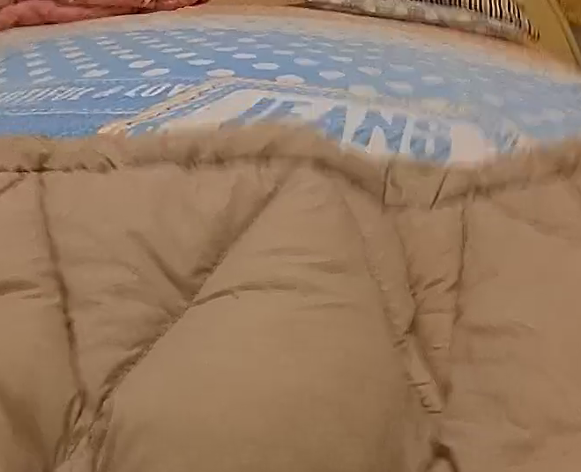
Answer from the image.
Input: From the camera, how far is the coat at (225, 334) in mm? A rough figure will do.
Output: 120 millimetres.
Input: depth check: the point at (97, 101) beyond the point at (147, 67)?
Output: No.
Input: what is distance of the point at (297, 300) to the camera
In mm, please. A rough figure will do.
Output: 128 millimetres.
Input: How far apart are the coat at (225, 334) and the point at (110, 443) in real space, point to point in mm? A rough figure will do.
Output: 36 millimetres.
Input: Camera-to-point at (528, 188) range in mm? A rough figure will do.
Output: 183 millimetres.
